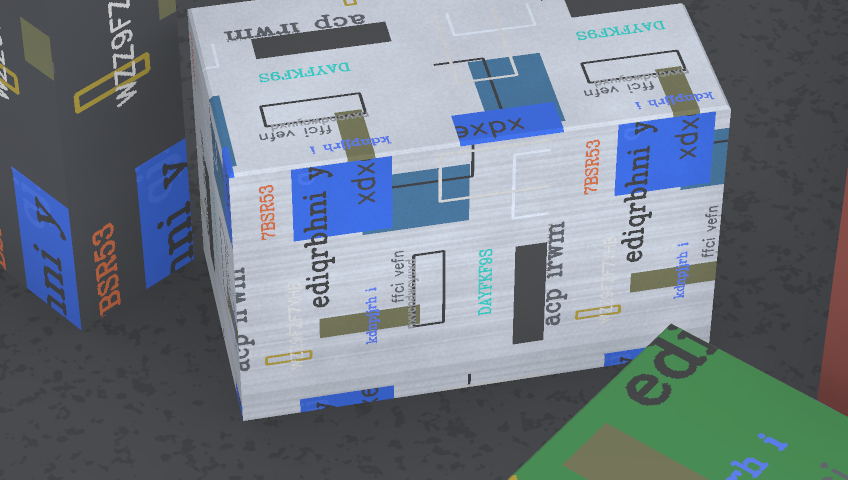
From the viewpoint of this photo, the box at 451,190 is 677 mm away.
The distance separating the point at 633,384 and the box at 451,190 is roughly 66 mm.
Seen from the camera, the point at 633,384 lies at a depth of 647 mm.
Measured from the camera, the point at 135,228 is 732 mm away.
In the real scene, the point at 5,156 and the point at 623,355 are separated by 160 mm, point to point.
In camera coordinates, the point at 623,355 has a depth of 727 mm.
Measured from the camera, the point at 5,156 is 721 mm away.
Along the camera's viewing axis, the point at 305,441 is 710 mm out.
